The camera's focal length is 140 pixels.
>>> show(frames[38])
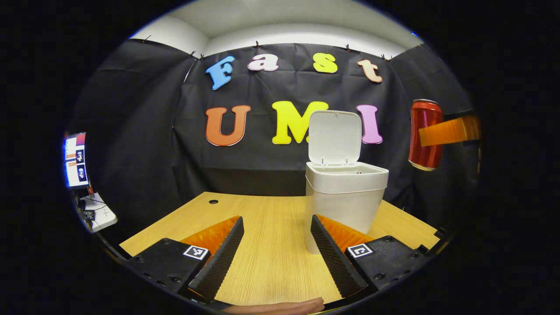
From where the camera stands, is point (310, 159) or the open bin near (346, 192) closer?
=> the open bin near (346, 192)
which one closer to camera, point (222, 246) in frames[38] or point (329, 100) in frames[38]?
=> point (222, 246) in frames[38]
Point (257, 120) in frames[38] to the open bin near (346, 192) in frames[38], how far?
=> 64.8 cm
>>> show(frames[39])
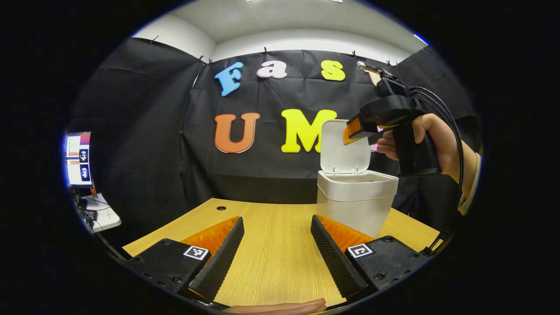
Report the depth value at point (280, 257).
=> 30.5 cm
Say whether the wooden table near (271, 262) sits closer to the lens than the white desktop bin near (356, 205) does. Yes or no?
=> no
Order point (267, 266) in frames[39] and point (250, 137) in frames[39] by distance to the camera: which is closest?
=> point (267, 266) in frames[39]
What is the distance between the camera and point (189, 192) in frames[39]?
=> 74.5 cm
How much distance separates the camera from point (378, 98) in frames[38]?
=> 65.4 cm
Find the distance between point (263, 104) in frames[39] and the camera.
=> 76.5 cm
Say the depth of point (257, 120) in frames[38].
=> 74.1 cm
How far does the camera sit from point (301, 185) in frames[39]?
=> 70.7 cm
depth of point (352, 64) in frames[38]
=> 69.0 cm
